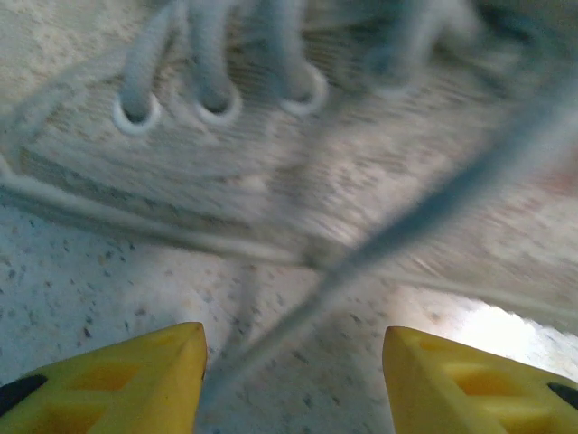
Input: Report fingertip-to-eyelets located at column 135, row 113 range. (Unit: metres) Digits only.
Output: 0.067
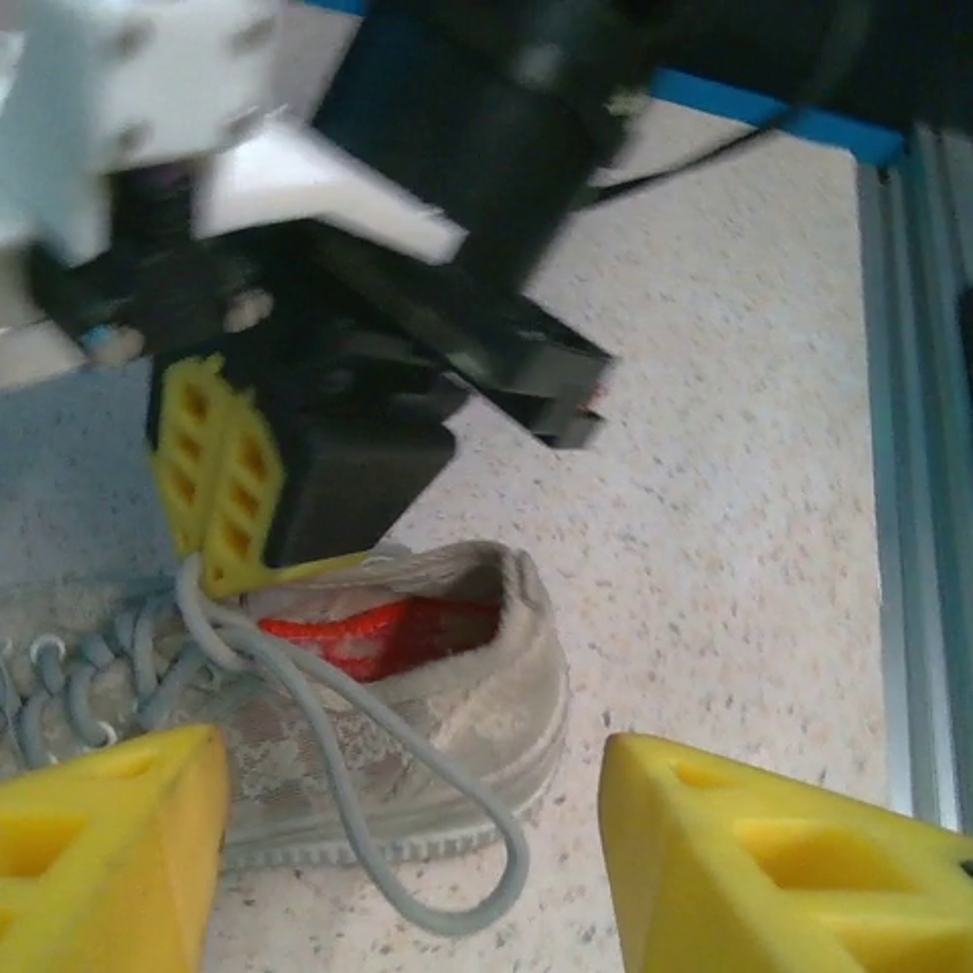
Input: Report fingertip-to-shoe located at column 461, row 708 range. (Unit: metres) Digits only.
Output: 0.108
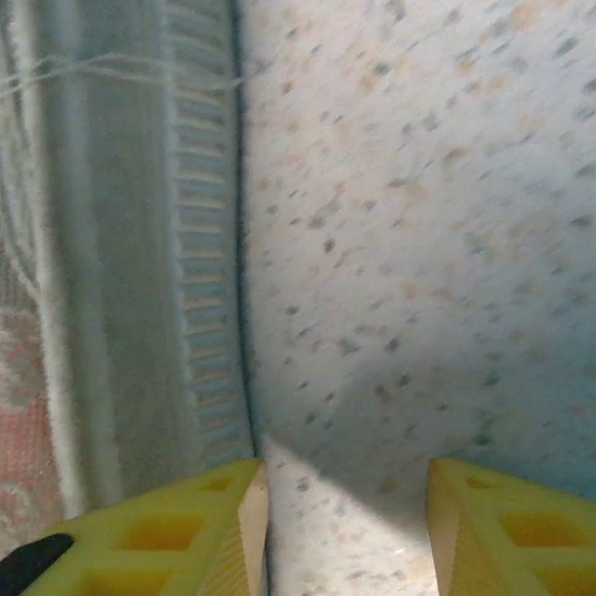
Input: Report fingertip-to-ribbed sole located at column 195, row 248 range. (Unit: metres) Digits only.
Output: 0.057
